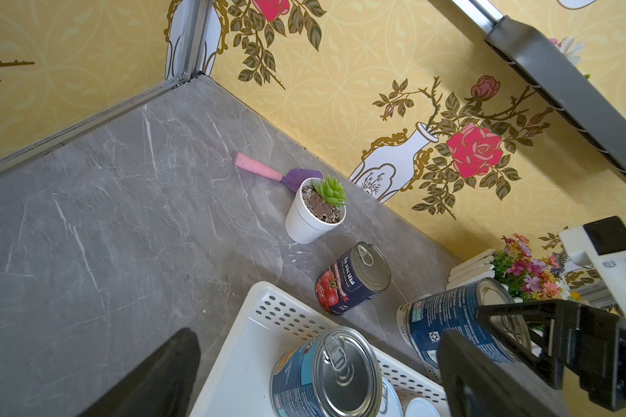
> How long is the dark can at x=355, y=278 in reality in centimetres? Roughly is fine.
12 cm
